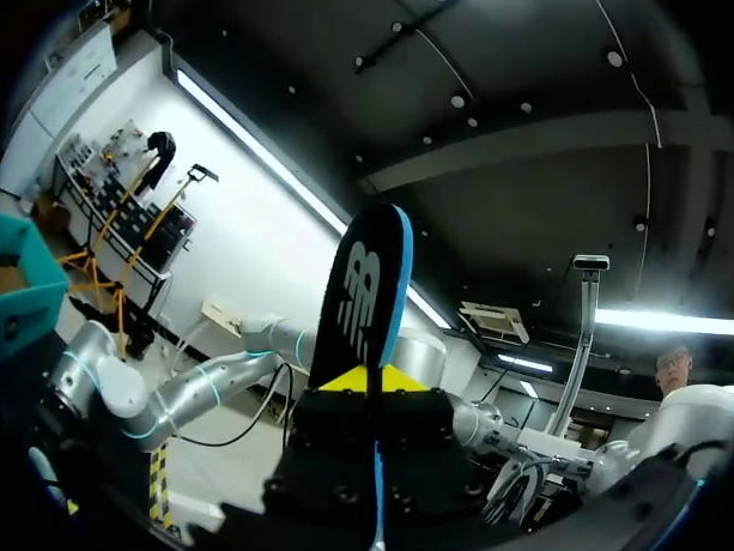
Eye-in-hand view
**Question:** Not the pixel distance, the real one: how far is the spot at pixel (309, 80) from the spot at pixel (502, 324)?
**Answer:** about 4.32 metres

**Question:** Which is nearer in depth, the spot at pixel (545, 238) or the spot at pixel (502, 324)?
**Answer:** the spot at pixel (545, 238)

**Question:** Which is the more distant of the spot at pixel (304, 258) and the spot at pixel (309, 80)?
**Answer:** the spot at pixel (304, 258)

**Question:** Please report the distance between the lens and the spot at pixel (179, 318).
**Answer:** about 2.39 metres

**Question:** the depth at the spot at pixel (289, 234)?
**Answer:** about 3.09 metres

